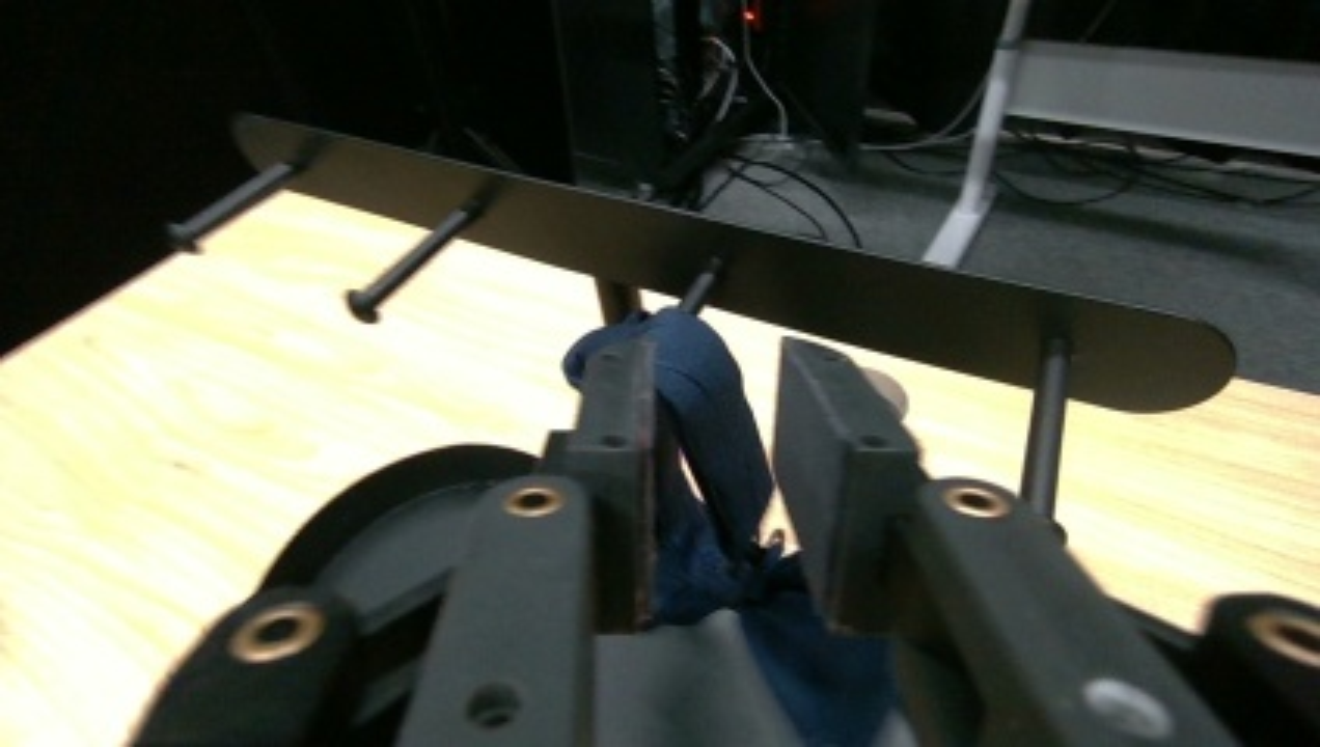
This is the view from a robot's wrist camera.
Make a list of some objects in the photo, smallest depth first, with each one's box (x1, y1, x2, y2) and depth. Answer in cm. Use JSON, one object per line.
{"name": "black hook rack", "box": [237, 115, 1236, 411], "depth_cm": 11.5}
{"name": "white metal stand", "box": [925, 0, 1320, 268], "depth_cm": 115.2}

